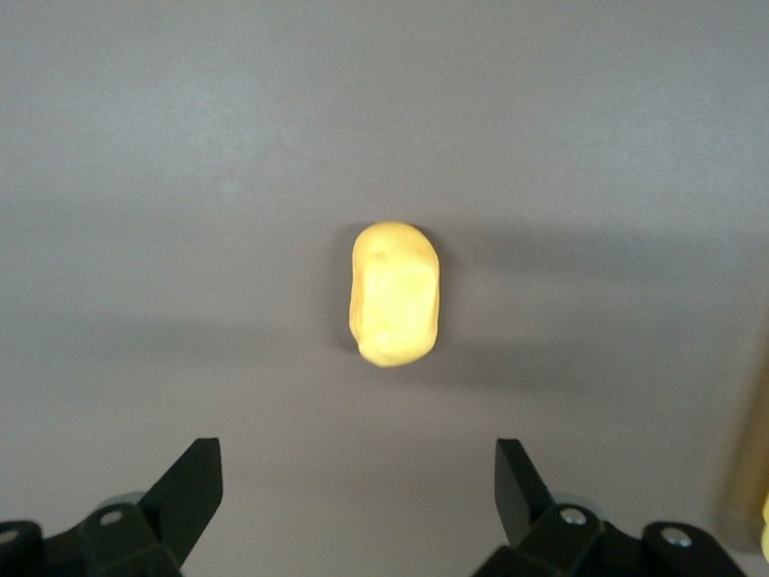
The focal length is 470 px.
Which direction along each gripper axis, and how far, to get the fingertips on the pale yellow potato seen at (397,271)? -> Move the gripper 15 mm right, 66 mm up and 109 mm forward.
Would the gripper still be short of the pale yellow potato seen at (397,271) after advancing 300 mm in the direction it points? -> no
